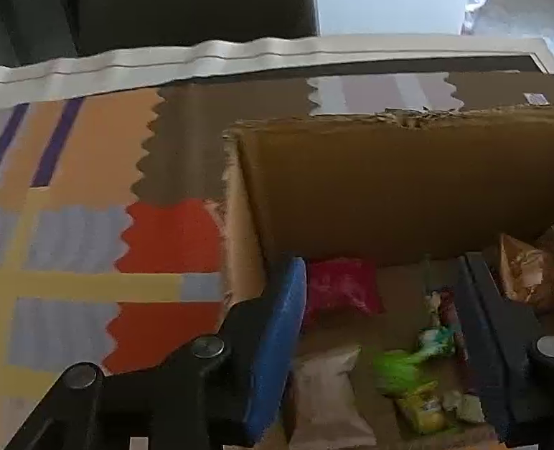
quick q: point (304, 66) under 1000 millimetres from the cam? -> Yes.
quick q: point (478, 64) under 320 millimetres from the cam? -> No.
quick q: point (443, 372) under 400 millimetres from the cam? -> Yes.
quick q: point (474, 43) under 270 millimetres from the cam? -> No.
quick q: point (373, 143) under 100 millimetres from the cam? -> No.
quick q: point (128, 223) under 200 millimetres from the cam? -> No.
